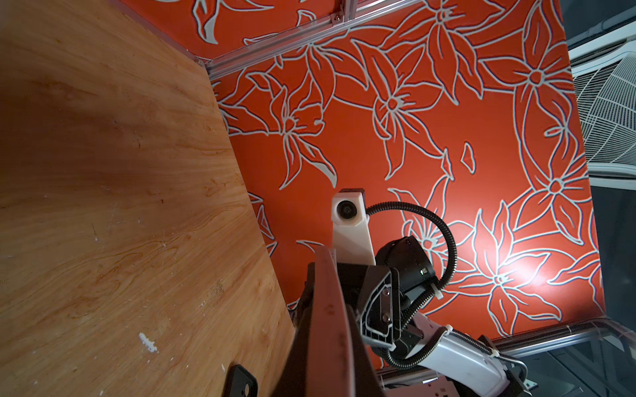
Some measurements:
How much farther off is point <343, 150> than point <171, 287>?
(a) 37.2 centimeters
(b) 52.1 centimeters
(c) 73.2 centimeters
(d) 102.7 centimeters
a
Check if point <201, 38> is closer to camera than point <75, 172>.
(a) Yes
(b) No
b
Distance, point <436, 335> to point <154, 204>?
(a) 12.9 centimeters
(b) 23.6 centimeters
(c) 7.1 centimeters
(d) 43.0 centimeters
d
